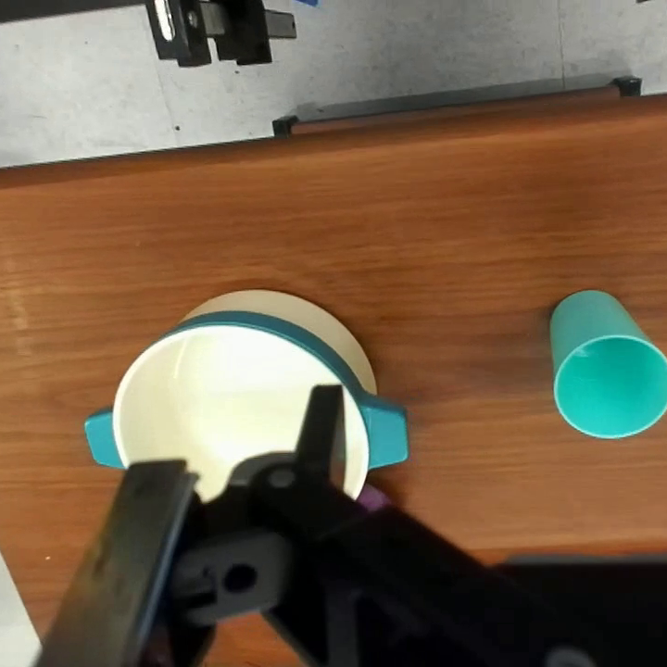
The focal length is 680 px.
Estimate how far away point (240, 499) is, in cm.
11.6
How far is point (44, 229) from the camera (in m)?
0.355
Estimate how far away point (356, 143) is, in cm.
32.5
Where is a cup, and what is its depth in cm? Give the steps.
Pixel: (614, 373)
Edges: (552, 313), (648, 427)
Apparent size = √((648 - 552)² + (427 - 313)²) = 149 px
True size ≈ 7.2 cm
Distance from the camera = focal length · true size / apparent size = 680 · 7.2 / 149 = 32.9 cm
